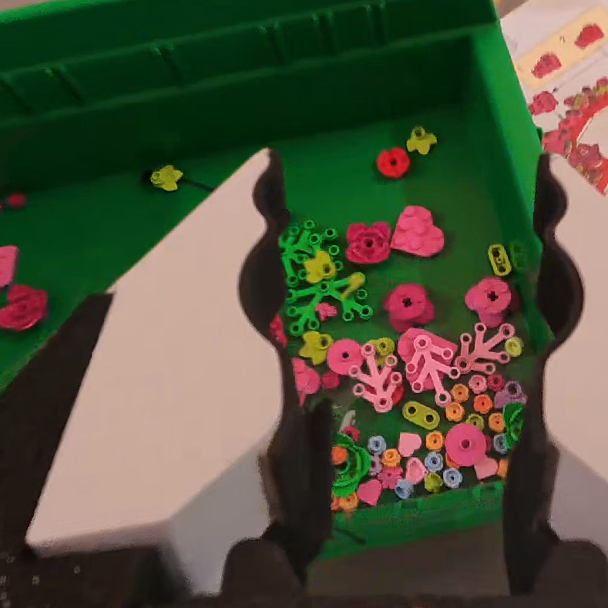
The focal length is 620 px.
The distance between the lens and the spot at pixel (413, 546) is 0.252 m.
The depth of the green bin at (168, 40) is 0.265 m.
The extra depth of the spot at pixel (241, 54) over the spot at pixel (568, 384) is 0.198 m.
The 3D distance between the spot at pixel (419, 415) and the green bin at (168, 40) comes to 0.190 m.
The depth offset of the spot at pixel (41, 176) relative to the spot at pixel (441, 55) is 0.066 m.
